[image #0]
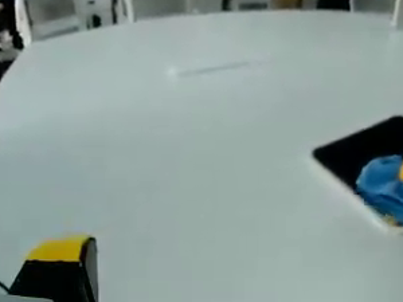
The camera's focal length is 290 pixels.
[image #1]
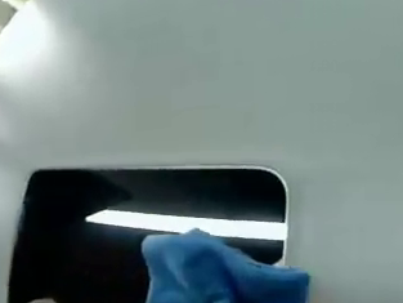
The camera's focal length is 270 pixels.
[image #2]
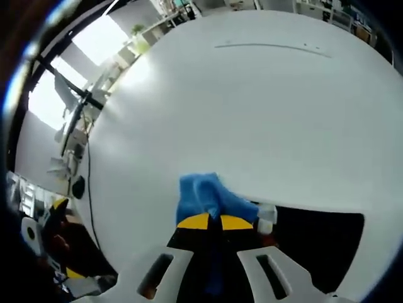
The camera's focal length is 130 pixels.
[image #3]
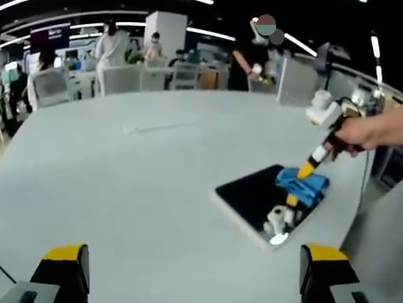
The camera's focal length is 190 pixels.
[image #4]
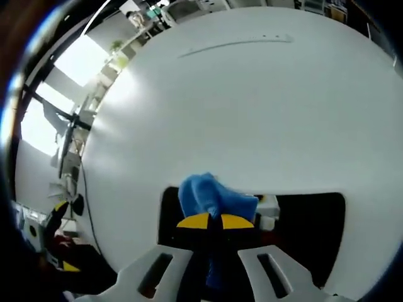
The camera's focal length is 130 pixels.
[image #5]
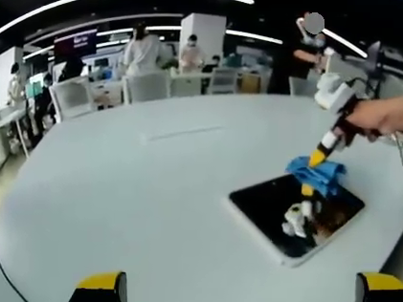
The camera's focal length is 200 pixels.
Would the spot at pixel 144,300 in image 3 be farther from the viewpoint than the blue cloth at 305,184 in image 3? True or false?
false

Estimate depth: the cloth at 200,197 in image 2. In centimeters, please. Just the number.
11.4

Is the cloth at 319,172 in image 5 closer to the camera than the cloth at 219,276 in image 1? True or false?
false

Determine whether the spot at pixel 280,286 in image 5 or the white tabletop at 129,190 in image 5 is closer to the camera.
spot at pixel 280,286 in image 5

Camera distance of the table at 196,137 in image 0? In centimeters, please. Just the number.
40.9

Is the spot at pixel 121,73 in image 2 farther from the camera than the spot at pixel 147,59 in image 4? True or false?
true

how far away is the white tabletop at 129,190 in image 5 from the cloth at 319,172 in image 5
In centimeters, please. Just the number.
37.3

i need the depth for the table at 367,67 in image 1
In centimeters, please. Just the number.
15.8

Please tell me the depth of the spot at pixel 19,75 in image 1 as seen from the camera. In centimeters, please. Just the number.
35.5

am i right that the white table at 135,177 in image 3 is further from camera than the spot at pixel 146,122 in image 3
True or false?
false

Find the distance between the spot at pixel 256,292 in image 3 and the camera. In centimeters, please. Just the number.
18.5

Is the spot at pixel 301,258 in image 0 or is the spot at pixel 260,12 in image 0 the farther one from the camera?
spot at pixel 260,12 in image 0

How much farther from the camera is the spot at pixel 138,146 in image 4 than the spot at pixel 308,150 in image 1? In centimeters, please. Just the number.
7.3

